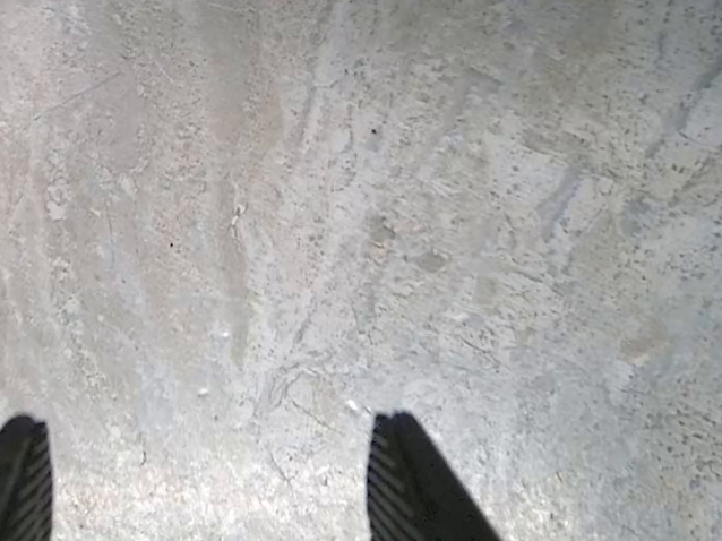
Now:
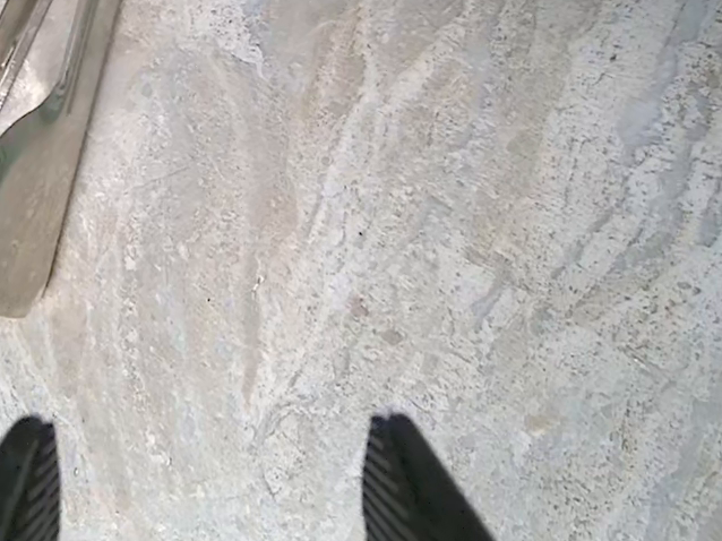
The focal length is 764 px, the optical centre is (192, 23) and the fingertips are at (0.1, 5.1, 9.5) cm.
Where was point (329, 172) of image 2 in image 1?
[321, 54]
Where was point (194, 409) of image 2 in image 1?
[168, 387]
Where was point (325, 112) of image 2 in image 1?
out of view
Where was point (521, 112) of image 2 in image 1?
out of view
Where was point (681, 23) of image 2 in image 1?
out of view
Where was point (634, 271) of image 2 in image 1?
out of view
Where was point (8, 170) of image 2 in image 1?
out of view
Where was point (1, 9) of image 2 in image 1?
out of view
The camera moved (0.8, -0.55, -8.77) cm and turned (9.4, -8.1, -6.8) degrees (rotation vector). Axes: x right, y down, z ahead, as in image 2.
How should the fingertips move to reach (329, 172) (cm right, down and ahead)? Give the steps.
Match in image 1: (321, 54)
Lens distortion: small
Without the rotation = (321, 54) rotated by (-9.4, 8.1, 6.8) degrees = (427, 208)
Parallax in x = 427 - 329 = 98 px
Pixels from centre = 427 - 192 = 235 px
Depth = (focal length × move right - pixels from centre × move ahead) / parallax = (764 × 0.8 - 235 × (-8.77)) / 98 = (611.2 - (-2060.95)) / 98 = 2672.15 / 98 = 27.3 cm
Right of the camera ≈ 4.8 cm
Down from the camera ≈ 5.0 cm
From the fingertips = (right, down, depth) - fingertips = (4.8, 5.0, 27.3) - (0.1, 5.1, 9.5) = (4.7, -0.1, 17.8) cm
Between the fingers? no
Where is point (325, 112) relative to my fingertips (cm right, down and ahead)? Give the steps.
Match in image 1: out of view, so can't triangulate
Depth ≈ 27.7 cm
Right of the camera ≈ 4.8 cm
Down from the camera ≈ 3.0 cm
From the fingertips = (right, down, depth) - fingertips = (4.8, 3.0, 27.7) - (0.1, 5.1, 9.5) = (4.7, -2.1, 18.2) cm
Between the fingers? no
